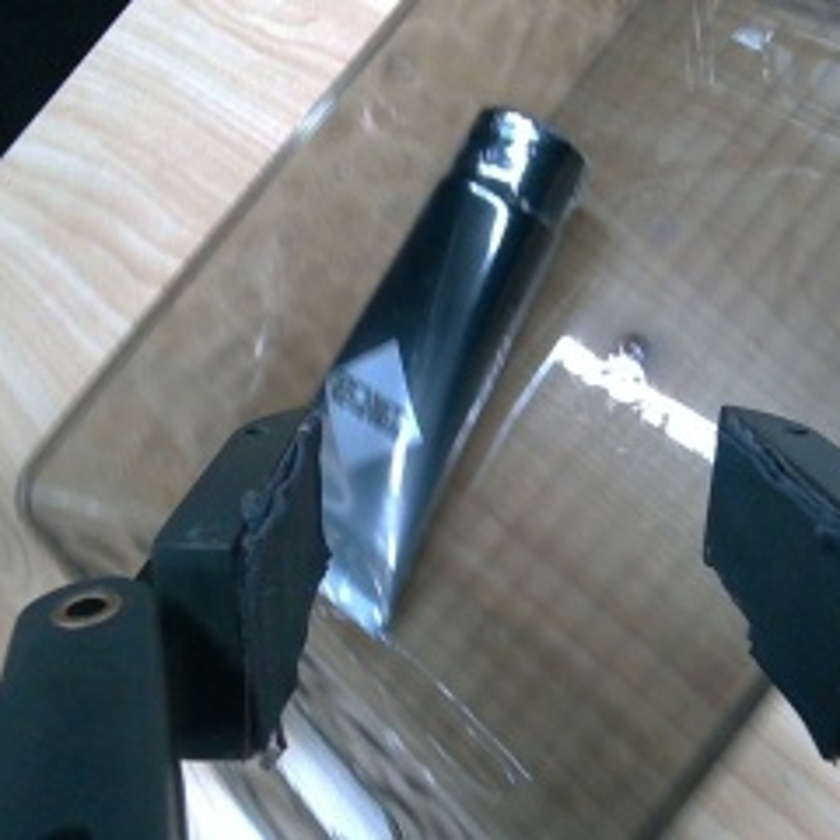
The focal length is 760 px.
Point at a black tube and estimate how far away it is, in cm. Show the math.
Pixel: (407, 386)
Edges: (329, 566), (526, 118)
Span in pixels = sqrt((526 - 329)**2 + (566 - 118)**2) = 489 px
Real span ~ 13.9 cm
Distance from the camera = focal length * real span / span in pixels = 760 * 13.9 / 489 = 21.6 cm
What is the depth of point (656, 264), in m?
0.222
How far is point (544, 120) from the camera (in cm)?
25.3
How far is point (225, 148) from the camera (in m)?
0.305
